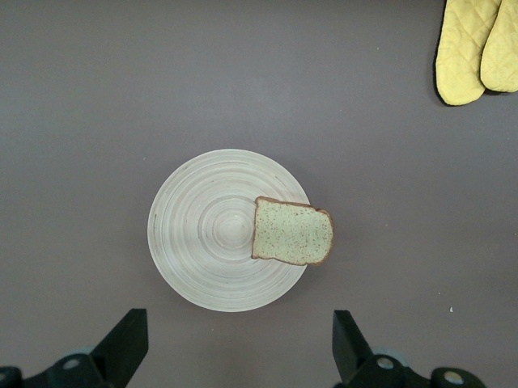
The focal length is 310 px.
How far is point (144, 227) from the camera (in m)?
0.60
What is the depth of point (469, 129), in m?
0.58
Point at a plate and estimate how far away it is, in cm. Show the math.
Pixel: (200, 222)
Edge pixels: (222, 311), (232, 149)
Apparent size = √((232 − 222)² + (311 − 149)²) = 162 px
True size ≈ 29.7 cm
Depth = focal length × true size ÷ apparent size = 310 × 29.7 ÷ 162 = 56.8 cm
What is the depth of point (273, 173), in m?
0.56
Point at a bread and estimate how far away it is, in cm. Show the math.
Pixel: (292, 232)
Edge pixels: (254, 226), (332, 238)
Apparent size = √((332 − 254)² + (238 − 226)²) = 79 px
True size ≈ 13.8 cm
Depth = focal length × true size ÷ apparent size = 310 × 13.8 ÷ 79 = 54.2 cm
